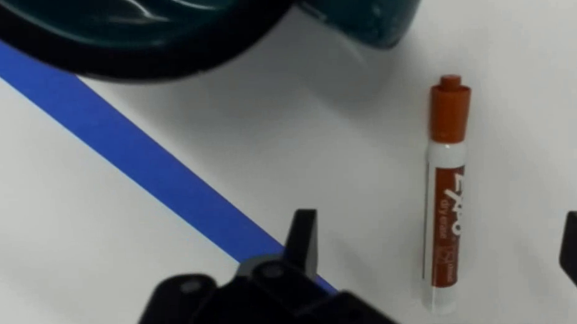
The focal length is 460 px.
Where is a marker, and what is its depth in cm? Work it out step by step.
Location: (449, 93)
Edges: (426, 193), (461, 195)
Span in the image = √((461 - 426)² + (195 - 193)²) = 35 px
Real span ≈ 1.6 cm
Depth = focal length × real span / span in the image = 460 × 1.6 / 35 = 21.0 cm
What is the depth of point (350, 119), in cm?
21.1
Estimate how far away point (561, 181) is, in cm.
22.5
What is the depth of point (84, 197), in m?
0.23
